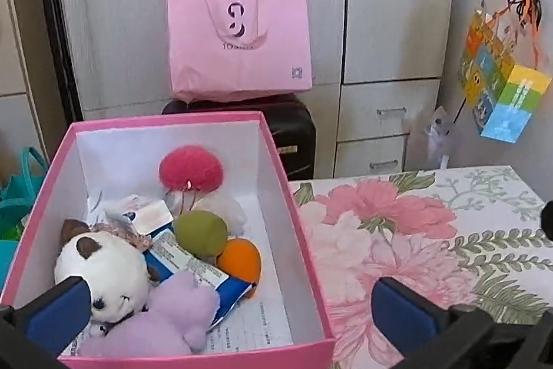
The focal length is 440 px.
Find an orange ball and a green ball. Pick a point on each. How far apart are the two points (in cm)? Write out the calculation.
Orange ball: at (241, 261), depth ~ 38.1 cm
Green ball: at (201, 231), depth ~ 37.8 cm
Difference across the image ~ 4.3 cm
Depth difference = 38.1 - 37.8 = 0.3 cm
Total distance = sqrt(difference across the image**2 + depth difference**2) = sqrt(4.3**2 + 0.3**2) = 4.3 cm
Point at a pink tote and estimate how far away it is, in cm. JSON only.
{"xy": [239, 42], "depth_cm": 93.8}
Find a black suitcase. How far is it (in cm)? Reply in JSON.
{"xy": [295, 136], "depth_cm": 97.0}
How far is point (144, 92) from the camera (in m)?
1.094
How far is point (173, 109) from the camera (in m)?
1.033
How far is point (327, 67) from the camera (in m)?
1.138
